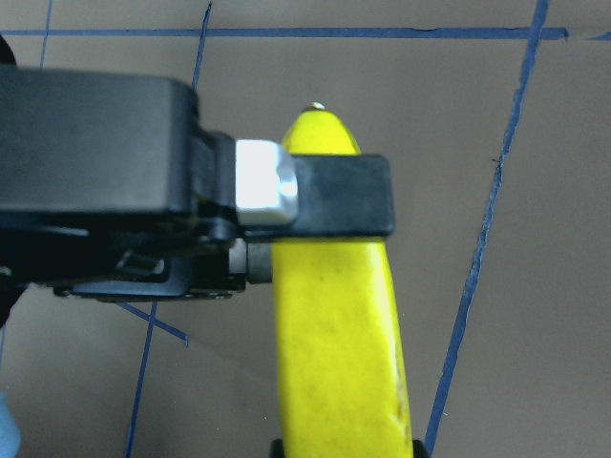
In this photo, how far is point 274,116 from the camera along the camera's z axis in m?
0.515

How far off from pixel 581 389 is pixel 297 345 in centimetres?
33.4

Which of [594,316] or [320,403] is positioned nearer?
[320,403]

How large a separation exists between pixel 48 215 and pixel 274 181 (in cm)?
4.5

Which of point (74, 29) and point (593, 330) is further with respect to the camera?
point (74, 29)

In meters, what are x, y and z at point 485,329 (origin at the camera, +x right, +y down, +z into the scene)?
(0.158, 0.090, 0.390)

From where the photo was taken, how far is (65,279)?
0.108 meters

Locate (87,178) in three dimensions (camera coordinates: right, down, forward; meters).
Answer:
(-0.037, -0.008, 0.075)

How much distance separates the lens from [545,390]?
36.5 centimetres

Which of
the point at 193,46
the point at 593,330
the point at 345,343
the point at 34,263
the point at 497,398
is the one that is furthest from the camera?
the point at 193,46

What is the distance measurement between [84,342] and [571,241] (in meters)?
0.686

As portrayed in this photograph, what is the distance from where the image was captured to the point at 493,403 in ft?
1.265

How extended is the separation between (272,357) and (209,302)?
0.371 ft

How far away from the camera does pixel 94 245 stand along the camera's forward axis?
0.318 feet

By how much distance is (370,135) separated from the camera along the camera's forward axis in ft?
1.478

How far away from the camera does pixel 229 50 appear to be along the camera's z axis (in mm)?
553

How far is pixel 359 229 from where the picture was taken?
0.351 feet

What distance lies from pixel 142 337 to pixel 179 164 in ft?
2.009

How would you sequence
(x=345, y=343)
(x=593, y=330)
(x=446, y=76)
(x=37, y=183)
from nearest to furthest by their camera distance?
(x=37, y=183), (x=345, y=343), (x=593, y=330), (x=446, y=76)

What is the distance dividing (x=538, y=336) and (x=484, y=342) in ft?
0.145

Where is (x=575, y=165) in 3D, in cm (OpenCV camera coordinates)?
(21.7, -5.0, 35.6)

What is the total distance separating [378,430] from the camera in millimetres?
117

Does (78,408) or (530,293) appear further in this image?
(78,408)
